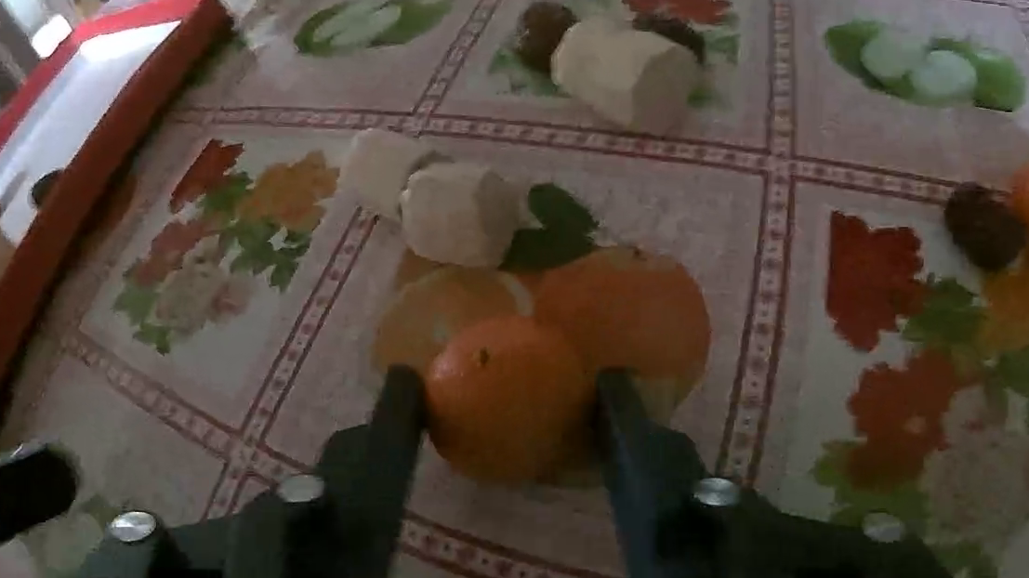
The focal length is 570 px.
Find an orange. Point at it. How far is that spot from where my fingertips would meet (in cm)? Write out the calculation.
Where the fingertips would meet: at (506, 392), depth: about 12.9 cm
Orange: at (508, 393), depth: about 10.5 cm
Forward = object depth - fingertip depth = 10.5 - 12.9 = -2.4 cm
Right of the fingertips: about 0.0 cm
Down from the fingertips: about -0.7 cm
Straight-line distance = sqrt(forward^2 + right^2 + down^2) = sqrt((-2.4)^2 + 0.0^2 + (-0.7)^2) = 2.5 cm
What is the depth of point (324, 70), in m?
0.23
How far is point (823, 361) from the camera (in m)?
0.12
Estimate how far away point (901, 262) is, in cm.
12.4
